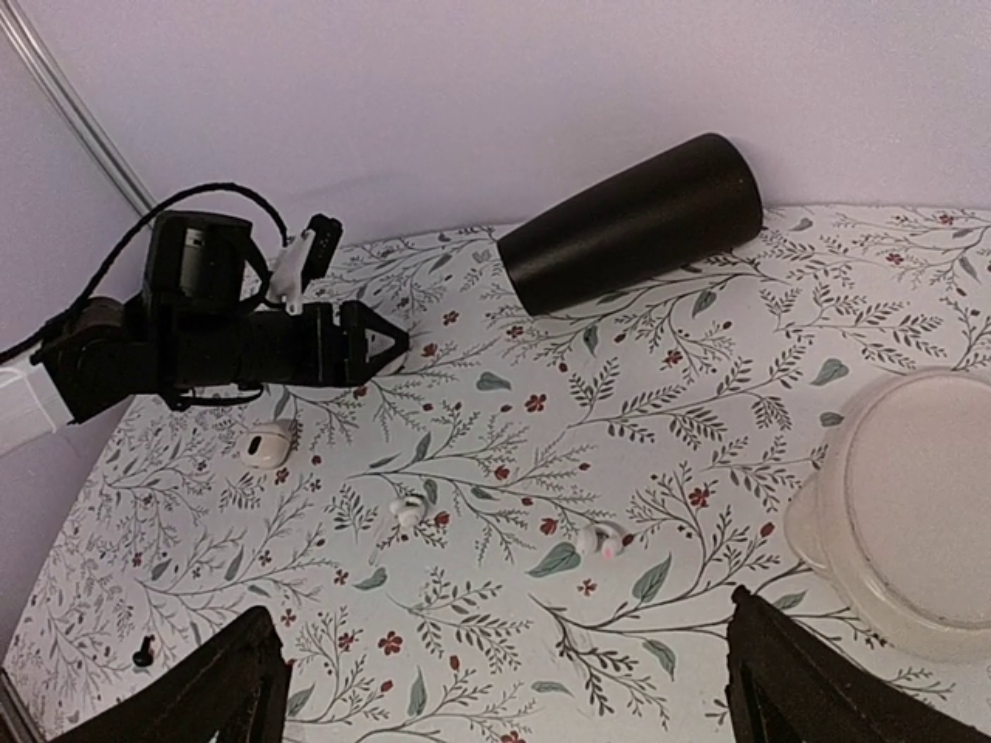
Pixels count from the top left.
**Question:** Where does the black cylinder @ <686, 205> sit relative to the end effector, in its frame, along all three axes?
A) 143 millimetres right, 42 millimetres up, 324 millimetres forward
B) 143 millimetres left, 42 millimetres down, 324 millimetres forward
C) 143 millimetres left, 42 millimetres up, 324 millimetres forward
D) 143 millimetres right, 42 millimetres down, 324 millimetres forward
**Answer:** A)

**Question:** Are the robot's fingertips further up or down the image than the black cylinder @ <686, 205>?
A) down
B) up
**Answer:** A)

